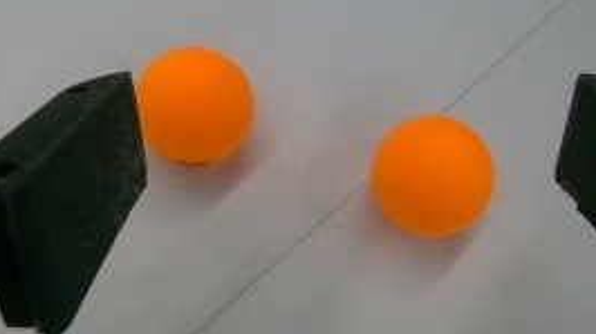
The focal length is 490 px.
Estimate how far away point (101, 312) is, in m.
0.149
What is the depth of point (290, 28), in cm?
21.2
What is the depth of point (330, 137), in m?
0.188
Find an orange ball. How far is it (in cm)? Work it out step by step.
Location: (433, 169)
Opposite edges: (373, 175), (494, 175)
Span in pixels = 494 - 373 = 121 px
Real span ≈ 3.8 cm
Depth = focal length × real span / span in pixels = 490 × 3.8 / 121 = 15.4 cm
